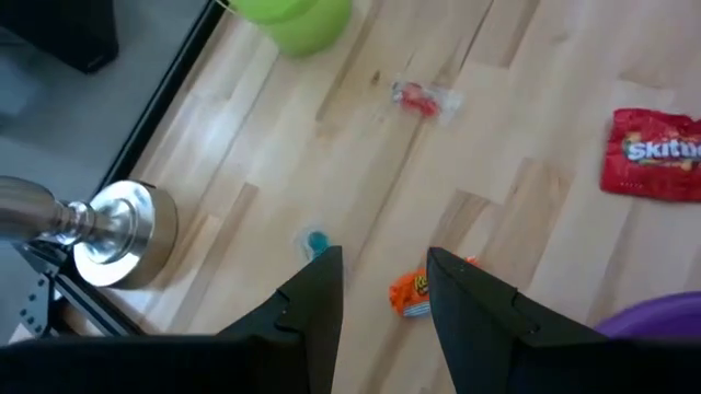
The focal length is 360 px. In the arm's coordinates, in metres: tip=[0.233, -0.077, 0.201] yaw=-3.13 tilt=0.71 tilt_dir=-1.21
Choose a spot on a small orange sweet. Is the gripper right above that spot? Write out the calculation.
Small orange sweet: pixel (411, 292)
Spot straight below the gripper: (438, 295)
Error right in the picture: about -0.021 m
Error up in the picture: about 0.002 m
Picture right, in the arm's axes = (cos(yaw), sin(yaw)) = (cos(-3.13), sin(-3.13)) = (-1.000, -0.012)
Picture up, in the arm's axes = (-sin(yaw), cos(yaw)) = (0.012, -1.000)
Move = error right * picture right + error up * picture up = -0.021 * (-1.000, -0.012) + 0.002 * (0.012, -1.000) = (0.021, -0.002) m
Target = tip + move = (0.233, -0.077) + (0.021, -0.002) = (0.254, -0.079) m
Length of the move = sqrt(0.021^2 + (-0.002)^2) = 0.021 m
Lined up (within 0.02 m)? 0.021 >= 0.02, so no
